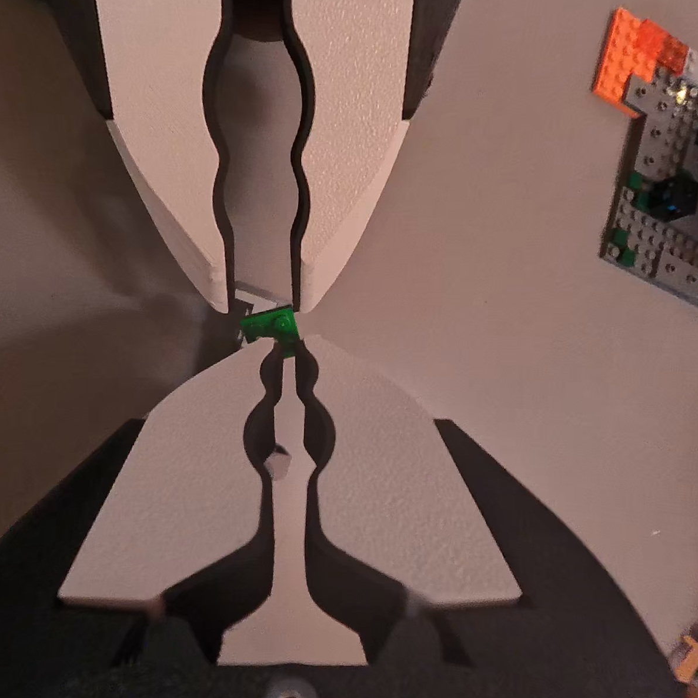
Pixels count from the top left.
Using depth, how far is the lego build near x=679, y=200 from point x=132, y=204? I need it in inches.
Approximately 10.5 in.
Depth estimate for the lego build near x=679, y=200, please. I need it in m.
Approximately 0.271 m.
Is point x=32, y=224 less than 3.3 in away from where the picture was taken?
Nope.
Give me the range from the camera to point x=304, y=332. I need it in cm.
Approximately 20.5 cm.
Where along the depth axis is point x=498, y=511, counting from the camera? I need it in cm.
Approximately 7.8 cm.
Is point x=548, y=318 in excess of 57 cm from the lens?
Nope.
